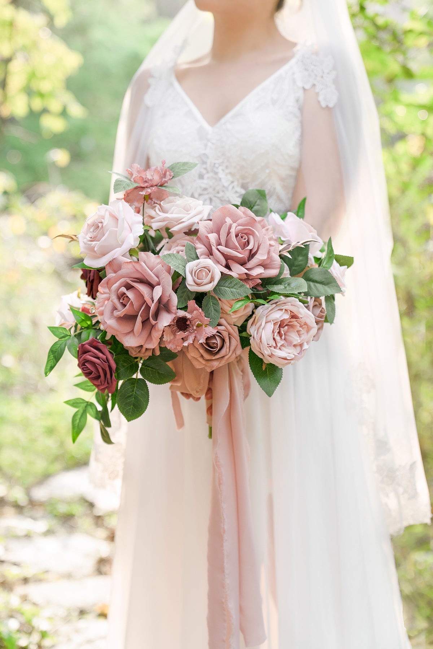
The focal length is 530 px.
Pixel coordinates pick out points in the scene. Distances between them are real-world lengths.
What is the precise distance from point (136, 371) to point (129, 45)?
6112 millimetres

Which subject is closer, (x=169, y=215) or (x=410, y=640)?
(x=169, y=215)

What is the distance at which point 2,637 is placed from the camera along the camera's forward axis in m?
1.76

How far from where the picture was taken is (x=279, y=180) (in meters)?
1.39

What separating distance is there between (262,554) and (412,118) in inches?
76.2

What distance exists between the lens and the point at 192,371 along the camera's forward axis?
1.09 m

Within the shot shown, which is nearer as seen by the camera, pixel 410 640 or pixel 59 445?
pixel 410 640

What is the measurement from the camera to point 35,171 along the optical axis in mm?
6594

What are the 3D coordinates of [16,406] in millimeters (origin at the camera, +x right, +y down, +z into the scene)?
(-1311, 540, 3473)

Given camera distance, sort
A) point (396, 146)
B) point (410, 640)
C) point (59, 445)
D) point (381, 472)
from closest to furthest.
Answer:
point (381, 472) < point (410, 640) < point (396, 146) < point (59, 445)

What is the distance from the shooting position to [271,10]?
1.49m

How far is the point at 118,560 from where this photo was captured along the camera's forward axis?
1.44 meters

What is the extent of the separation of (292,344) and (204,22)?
124cm

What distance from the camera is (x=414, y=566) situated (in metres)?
2.23

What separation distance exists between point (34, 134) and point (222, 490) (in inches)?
247

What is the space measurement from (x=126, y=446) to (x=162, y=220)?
70 centimetres

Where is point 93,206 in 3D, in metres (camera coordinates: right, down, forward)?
(-0.83, -0.80, 3.58)

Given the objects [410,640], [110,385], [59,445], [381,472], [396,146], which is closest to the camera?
[110,385]

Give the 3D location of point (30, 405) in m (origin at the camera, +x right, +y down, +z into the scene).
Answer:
(-1.24, 0.54, 3.54)

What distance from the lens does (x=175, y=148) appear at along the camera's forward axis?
56.4 inches

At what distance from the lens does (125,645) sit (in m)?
1.40

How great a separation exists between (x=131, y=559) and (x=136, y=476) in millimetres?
219

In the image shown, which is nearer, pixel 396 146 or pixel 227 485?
pixel 227 485
